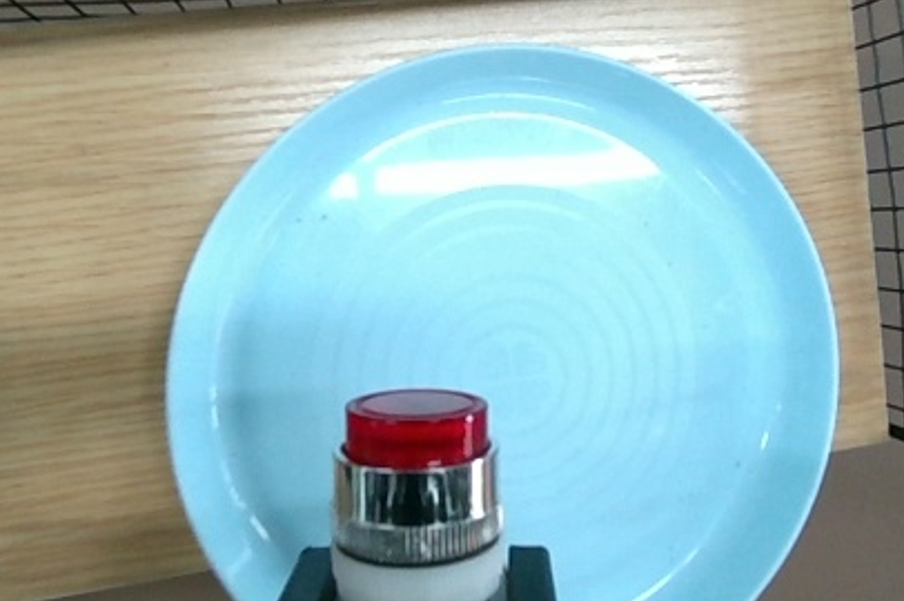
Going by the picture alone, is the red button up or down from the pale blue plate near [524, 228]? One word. down
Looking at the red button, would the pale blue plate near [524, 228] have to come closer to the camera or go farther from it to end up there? closer
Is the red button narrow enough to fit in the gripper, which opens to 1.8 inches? yep
